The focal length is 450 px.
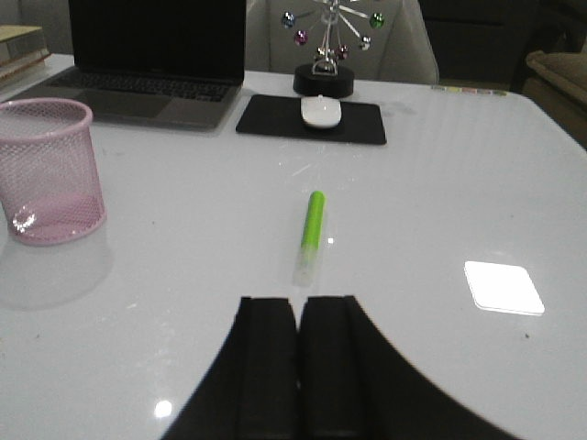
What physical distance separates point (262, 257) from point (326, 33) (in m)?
0.486

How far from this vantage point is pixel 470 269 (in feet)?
1.299

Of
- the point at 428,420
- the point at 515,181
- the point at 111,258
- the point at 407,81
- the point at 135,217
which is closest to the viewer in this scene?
the point at 428,420

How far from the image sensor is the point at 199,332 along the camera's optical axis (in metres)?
0.320

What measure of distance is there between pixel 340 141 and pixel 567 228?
28.4 cm

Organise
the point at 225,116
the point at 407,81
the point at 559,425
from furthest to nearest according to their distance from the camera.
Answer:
the point at 407,81
the point at 225,116
the point at 559,425

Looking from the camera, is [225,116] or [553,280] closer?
[553,280]

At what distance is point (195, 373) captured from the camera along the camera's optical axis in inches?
11.46

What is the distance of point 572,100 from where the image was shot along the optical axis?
4.215 feet

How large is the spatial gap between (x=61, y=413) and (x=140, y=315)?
0.081 m

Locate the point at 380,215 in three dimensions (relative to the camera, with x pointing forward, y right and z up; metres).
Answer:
(0.462, 0.092, -0.007)

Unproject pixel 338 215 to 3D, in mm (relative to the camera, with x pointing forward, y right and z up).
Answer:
(457, 49, -7)

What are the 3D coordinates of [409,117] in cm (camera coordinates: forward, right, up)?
(71.0, 18.7, 14.4)

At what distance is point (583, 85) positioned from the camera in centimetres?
126.8

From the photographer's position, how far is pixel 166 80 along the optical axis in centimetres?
75.8

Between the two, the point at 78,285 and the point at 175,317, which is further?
the point at 78,285

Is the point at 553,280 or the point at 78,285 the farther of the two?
the point at 553,280

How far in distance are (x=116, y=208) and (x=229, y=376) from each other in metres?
0.396

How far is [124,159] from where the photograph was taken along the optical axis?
1.750ft

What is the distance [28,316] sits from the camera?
1.059ft

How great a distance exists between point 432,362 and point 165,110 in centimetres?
50.1

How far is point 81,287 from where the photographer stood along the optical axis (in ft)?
1.150
